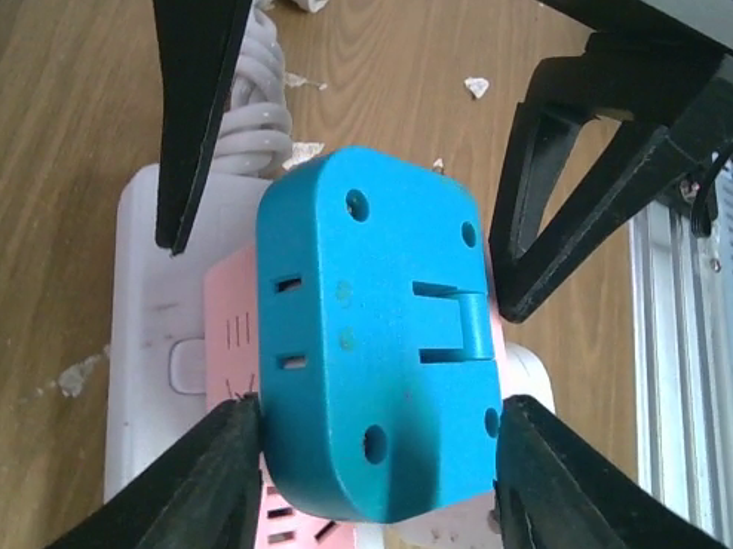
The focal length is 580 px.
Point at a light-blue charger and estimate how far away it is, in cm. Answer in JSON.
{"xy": [382, 405], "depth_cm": 9.5}
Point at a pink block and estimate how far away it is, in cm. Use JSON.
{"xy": [328, 539], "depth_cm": 16.8}
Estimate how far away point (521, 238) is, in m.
0.155
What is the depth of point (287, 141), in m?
0.217
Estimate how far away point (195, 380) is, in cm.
16.2
